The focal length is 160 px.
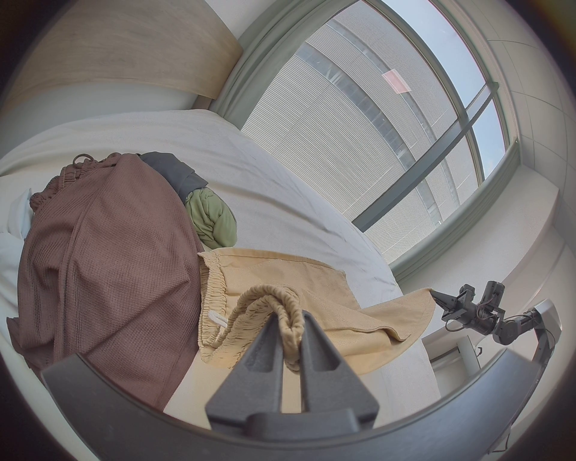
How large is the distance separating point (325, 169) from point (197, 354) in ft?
4.33

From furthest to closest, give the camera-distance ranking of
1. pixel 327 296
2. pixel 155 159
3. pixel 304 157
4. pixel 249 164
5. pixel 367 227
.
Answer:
pixel 367 227 > pixel 304 157 > pixel 249 164 > pixel 327 296 > pixel 155 159

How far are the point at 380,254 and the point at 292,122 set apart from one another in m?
1.40

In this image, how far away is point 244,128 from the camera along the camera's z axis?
3.299 feet

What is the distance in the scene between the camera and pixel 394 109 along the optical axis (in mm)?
889

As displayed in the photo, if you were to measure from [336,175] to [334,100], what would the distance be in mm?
585

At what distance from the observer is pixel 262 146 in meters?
1.09

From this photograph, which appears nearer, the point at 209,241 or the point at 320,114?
the point at 209,241

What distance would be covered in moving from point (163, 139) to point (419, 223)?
6.780 ft

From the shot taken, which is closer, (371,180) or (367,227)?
(371,180)

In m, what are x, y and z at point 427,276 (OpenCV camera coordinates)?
(1.698, 0.555, 1.454)

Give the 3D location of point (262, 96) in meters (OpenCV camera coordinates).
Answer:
(-0.185, -0.947, 0.881)

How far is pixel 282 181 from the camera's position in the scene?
29.73 inches

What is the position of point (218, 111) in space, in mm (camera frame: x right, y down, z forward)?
(-471, -808, 837)

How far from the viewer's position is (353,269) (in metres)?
0.63

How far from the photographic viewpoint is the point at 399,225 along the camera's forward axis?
4.591 feet

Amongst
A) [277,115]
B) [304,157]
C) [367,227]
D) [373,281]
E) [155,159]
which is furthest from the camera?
[367,227]

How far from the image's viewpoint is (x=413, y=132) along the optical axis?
97.9 cm

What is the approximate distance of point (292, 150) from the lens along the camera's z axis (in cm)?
112.1

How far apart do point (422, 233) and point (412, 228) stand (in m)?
0.20

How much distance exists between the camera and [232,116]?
0.88m

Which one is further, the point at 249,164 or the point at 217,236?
the point at 249,164

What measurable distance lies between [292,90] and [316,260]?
1.15 m
